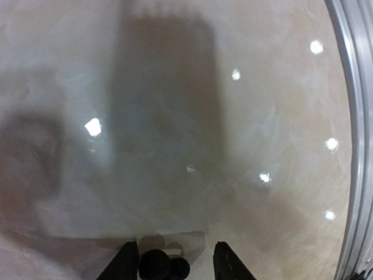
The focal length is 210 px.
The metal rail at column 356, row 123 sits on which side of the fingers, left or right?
right
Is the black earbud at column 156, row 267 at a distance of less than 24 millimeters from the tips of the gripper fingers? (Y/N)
Y.
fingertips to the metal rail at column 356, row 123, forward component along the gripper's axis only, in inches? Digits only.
1.8
